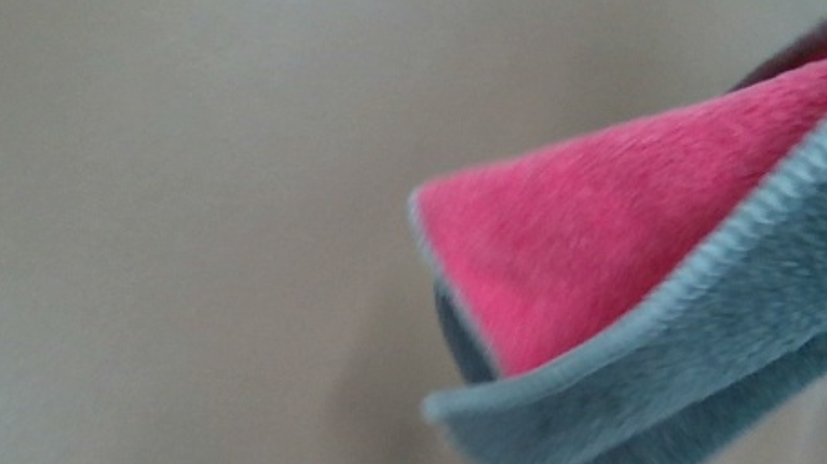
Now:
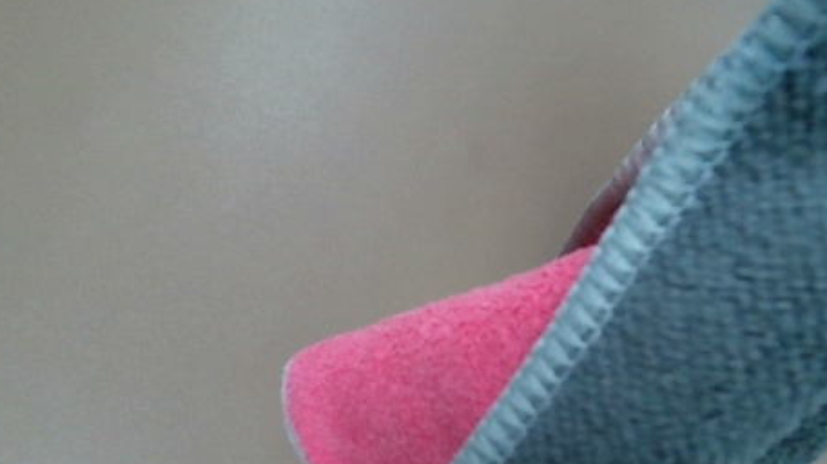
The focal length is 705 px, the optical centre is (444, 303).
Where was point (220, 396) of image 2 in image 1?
[257, 241]
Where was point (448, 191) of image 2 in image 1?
[489, 94]
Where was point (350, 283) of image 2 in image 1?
[390, 161]
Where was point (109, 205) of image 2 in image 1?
[163, 33]
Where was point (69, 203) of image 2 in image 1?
[123, 22]
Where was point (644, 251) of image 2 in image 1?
moved
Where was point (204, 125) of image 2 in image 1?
out of view
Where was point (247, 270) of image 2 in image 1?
[293, 127]
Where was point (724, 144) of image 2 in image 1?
moved
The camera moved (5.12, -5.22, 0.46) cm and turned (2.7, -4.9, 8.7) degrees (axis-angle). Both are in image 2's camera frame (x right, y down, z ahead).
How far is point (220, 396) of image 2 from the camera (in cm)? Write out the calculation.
Same point in image 1: (257, 241)
Lens distortion: small
Without the rotation = (257, 241) rotated by (-2.7, 4.9, -8.7) degrees = (316, 299)
Shift in y = 299 - 396 = -97 px
Pixels from centre = 299 - 303 = -4 px
Depth = (focal length * move down - pixels from centre * move ahead) / shift = (705 * (-5.22) - (-4) * 0.46) / (-97) = (-3680.1 - (-1.84)) / (-97) = -3678.26 / (-97) = 37.9 cm
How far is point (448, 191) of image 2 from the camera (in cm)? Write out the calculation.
Same point in image 1: (489, 94)
Lens distortion: small
Without the rotation = (489, 94) rotated by (-2.7, 4.9, -8.7) degrees = (519, 119)
Shift in y = 119 - 191 = -72 px
Pixels from centre = 119 - 303 = -184 px
Depth = (focal length * move down - pixels from centre * move ahead) / shift = (705 * (-5.22) - (-184) * 0.46) / (-72) = (-3680.1 - (-84.64)) / (-72) = -3595.46 / (-72) = 49.9 cm
